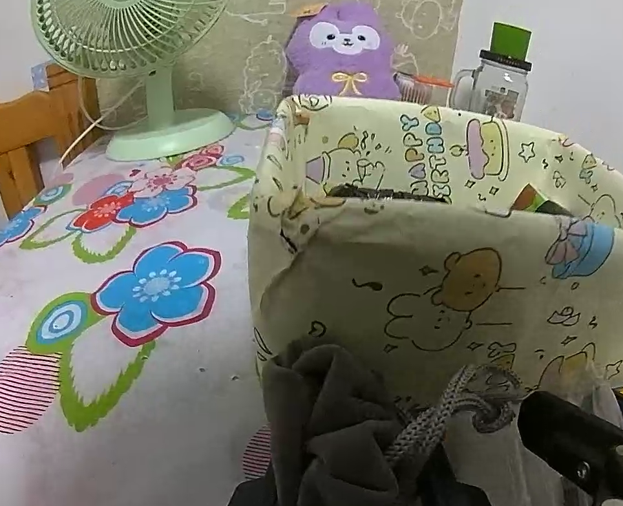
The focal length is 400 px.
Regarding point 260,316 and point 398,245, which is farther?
point 260,316

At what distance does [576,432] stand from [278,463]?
7.2cm

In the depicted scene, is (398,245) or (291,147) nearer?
(398,245)

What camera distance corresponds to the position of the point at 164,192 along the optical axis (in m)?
0.35

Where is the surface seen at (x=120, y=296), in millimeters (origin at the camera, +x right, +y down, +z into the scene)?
(-120, 22, 228)

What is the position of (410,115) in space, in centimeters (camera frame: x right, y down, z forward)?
(5.7, -8.6, 23.0)

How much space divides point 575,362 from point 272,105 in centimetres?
56.8

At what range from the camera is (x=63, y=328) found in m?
0.20

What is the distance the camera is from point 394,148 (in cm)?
23.9

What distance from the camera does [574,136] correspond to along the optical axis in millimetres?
635

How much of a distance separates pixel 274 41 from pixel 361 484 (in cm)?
60.7

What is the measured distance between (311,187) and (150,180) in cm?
21.2

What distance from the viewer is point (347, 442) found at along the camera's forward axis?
0.08 m

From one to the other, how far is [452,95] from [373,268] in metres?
0.53

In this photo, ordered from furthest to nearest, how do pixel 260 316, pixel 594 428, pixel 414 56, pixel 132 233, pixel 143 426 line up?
pixel 414 56 → pixel 132 233 → pixel 143 426 → pixel 260 316 → pixel 594 428

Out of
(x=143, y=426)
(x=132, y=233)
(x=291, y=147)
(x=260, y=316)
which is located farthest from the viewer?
(x=132, y=233)

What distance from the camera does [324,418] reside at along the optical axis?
0.283ft

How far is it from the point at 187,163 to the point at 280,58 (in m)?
0.26

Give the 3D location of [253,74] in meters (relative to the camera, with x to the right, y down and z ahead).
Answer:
(-0.095, -0.281, 0.572)

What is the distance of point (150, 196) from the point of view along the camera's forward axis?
0.35 m

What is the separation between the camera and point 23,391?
16.6 cm

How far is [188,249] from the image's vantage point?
10.65 inches

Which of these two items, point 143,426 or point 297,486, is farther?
point 143,426
